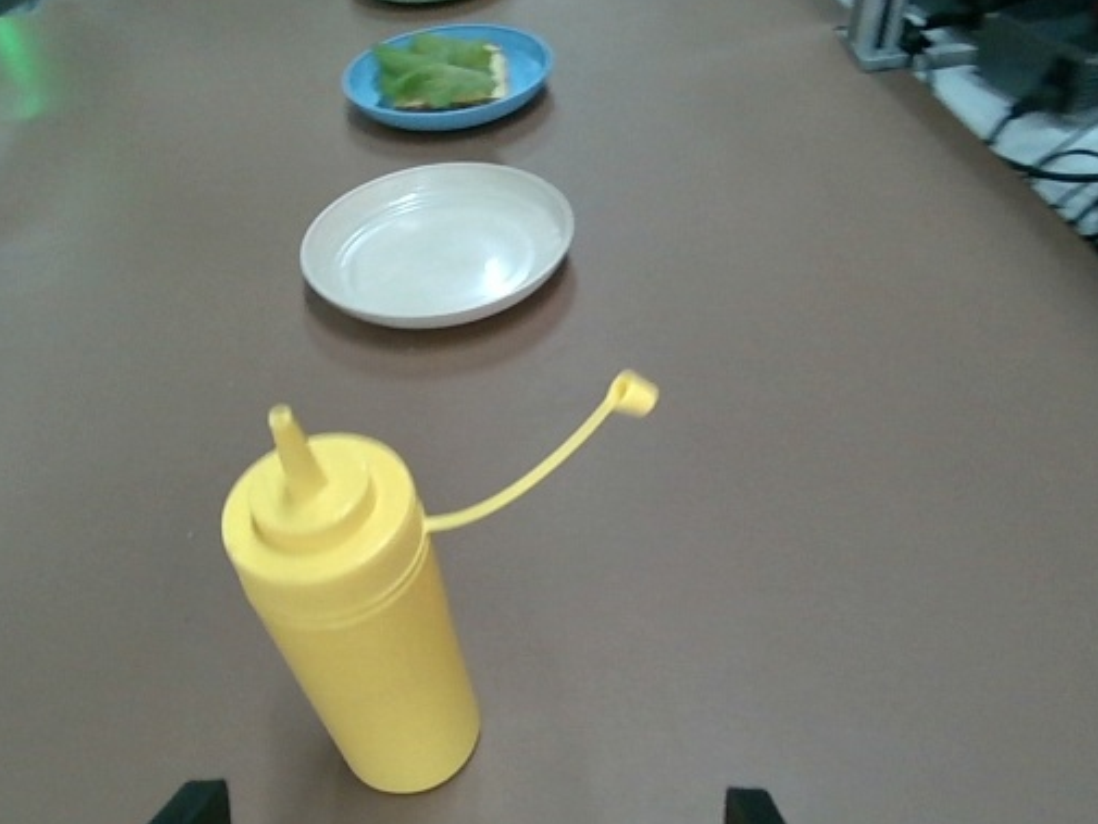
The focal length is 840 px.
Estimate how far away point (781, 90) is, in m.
0.77
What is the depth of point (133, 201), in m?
0.72
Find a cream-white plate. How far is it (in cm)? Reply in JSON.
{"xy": [431, 246], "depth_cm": 63.5}
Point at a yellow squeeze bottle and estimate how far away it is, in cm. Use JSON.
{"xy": [325, 527], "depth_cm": 24.6}
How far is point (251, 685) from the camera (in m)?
0.41
